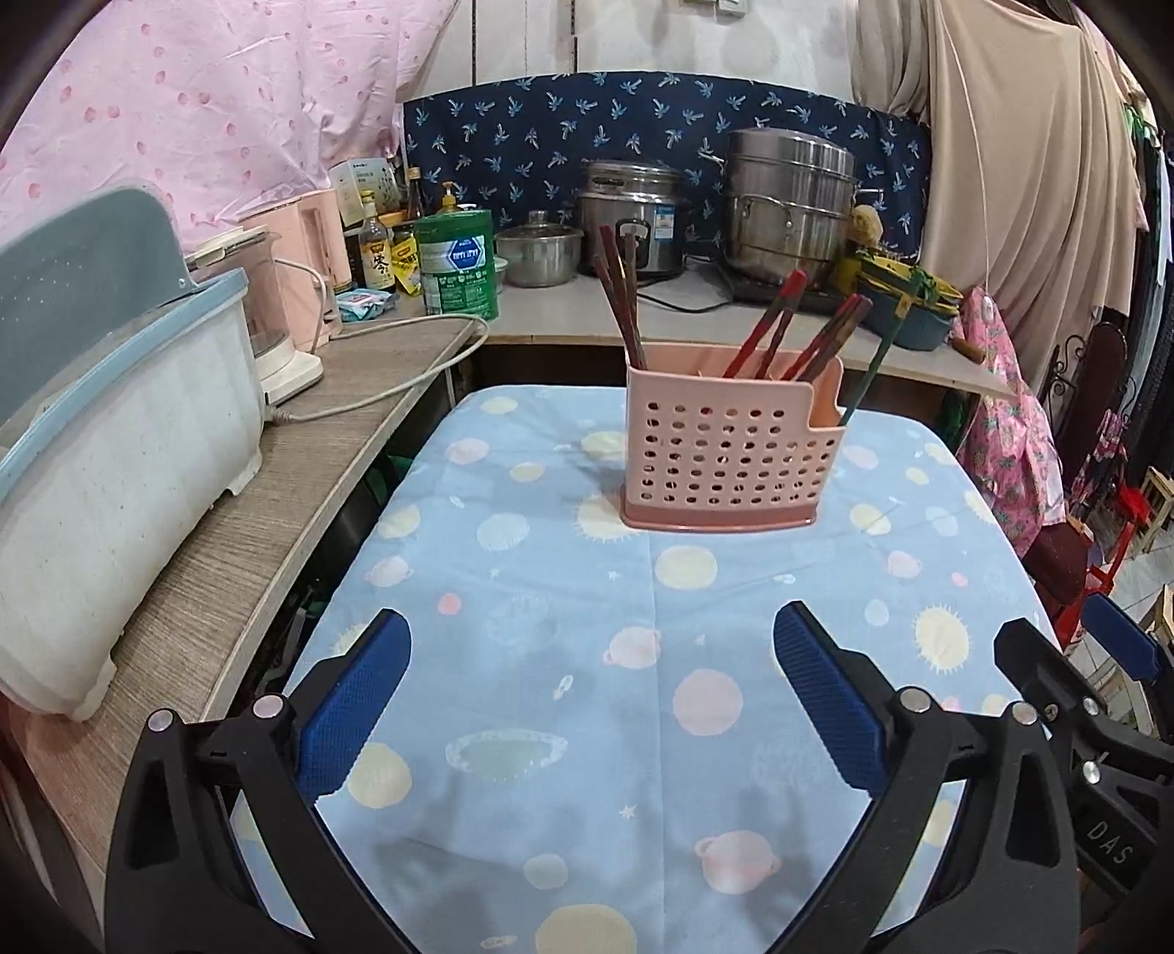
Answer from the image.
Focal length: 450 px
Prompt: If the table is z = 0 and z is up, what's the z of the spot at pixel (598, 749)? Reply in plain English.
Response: Its height is 0.0 inches.

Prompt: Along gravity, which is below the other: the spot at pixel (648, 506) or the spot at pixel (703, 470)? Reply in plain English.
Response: It's the spot at pixel (648, 506).

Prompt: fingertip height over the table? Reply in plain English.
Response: The tips are 6.8 inches up.

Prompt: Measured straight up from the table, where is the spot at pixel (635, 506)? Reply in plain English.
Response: Its height is 0.7 inches.

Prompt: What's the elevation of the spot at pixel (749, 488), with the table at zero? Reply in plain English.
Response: It's 1.8 inches up.

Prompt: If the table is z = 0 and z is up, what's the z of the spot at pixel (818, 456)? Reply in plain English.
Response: Its height is 3.0 inches.

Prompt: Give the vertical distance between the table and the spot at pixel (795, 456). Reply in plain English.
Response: Its height is 3.1 inches.

